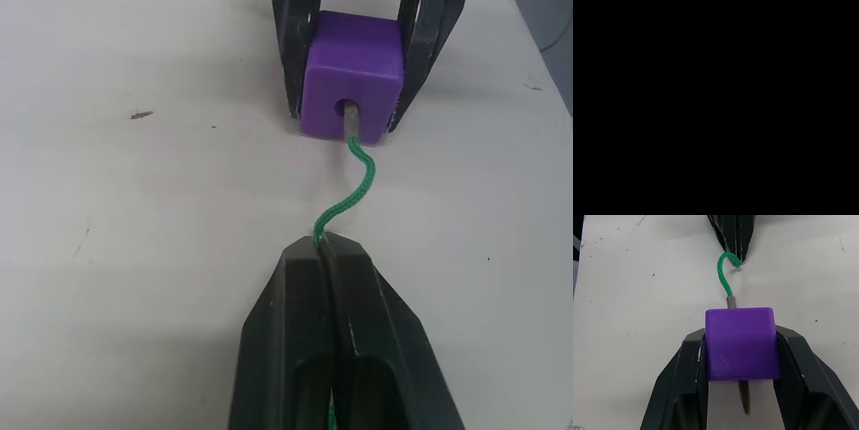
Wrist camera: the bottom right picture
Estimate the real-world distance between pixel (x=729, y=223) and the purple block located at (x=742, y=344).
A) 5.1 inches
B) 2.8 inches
B

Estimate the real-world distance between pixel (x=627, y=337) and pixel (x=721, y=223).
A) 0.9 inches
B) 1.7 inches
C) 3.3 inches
C

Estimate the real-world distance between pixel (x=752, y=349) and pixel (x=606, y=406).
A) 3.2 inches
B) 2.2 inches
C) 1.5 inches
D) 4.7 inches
A

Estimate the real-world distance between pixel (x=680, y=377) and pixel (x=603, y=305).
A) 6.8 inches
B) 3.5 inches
B

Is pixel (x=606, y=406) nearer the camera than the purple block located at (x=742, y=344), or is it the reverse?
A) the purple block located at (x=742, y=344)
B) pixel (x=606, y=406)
A

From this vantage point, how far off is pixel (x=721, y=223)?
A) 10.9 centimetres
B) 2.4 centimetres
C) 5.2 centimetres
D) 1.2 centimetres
A

